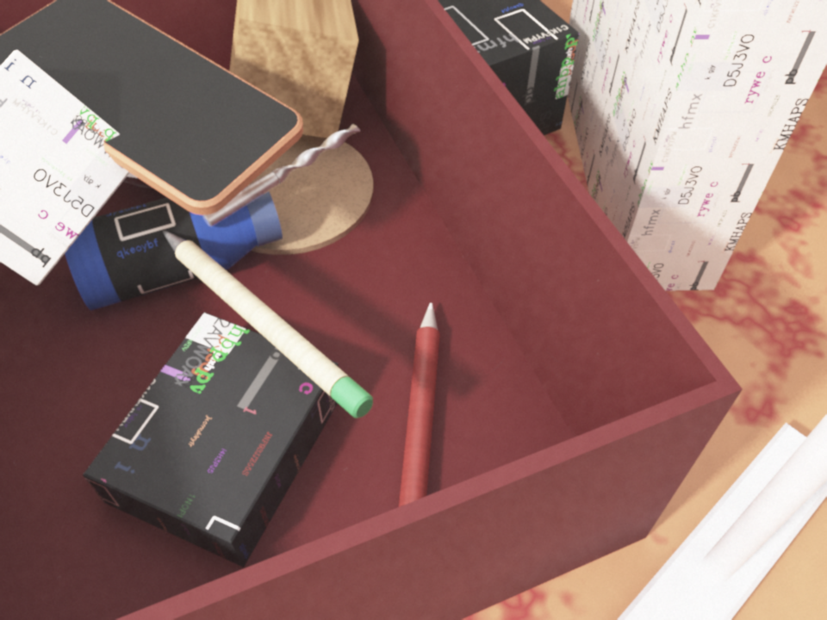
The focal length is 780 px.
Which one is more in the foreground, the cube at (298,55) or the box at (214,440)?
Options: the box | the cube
the box
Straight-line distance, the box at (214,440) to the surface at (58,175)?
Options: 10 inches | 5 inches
5 inches
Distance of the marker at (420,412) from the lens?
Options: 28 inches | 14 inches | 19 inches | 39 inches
14 inches
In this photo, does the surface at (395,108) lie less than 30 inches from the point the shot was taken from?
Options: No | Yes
Yes
